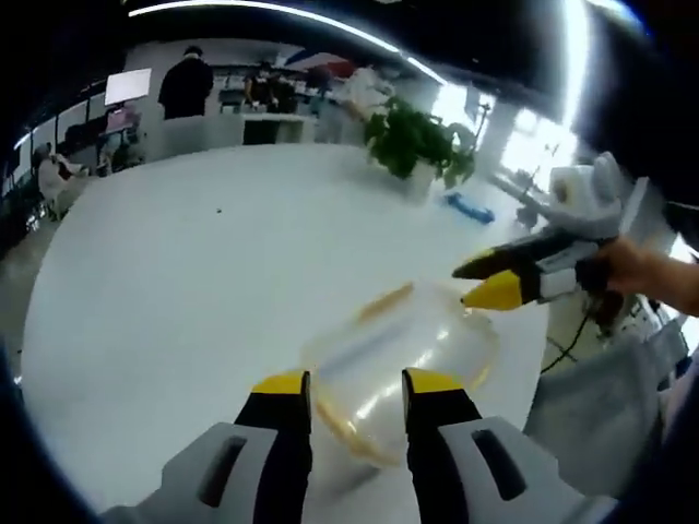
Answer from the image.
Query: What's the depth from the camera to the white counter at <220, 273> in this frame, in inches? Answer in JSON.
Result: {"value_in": 12}
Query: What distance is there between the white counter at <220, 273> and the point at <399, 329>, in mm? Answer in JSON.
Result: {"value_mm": 261}
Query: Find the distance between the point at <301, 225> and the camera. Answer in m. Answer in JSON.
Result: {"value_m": 0.44}
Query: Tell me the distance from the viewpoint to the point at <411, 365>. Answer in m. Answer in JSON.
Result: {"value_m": 0.24}
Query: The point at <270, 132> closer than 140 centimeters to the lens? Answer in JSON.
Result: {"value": false}
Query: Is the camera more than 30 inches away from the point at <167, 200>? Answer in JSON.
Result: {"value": false}
